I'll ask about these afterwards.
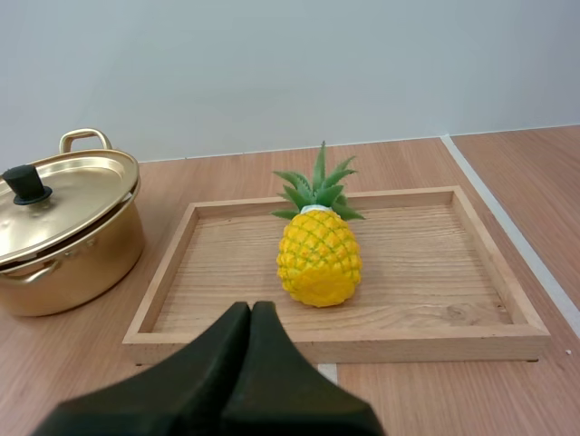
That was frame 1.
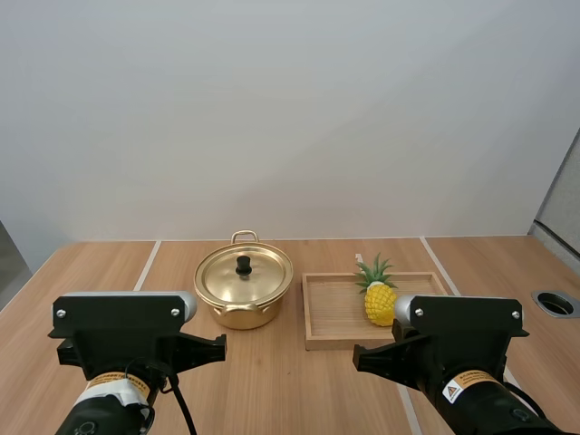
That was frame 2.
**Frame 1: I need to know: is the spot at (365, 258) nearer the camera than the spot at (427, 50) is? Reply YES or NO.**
YES

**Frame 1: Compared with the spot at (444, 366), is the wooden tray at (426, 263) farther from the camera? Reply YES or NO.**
YES

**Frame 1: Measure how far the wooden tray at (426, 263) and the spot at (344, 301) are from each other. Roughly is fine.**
From the wooden tray at (426, 263) to the spot at (344, 301) it is 73 mm.

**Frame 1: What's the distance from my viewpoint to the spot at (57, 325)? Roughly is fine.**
Looking through the camera, the spot at (57, 325) is about 278 mm away.

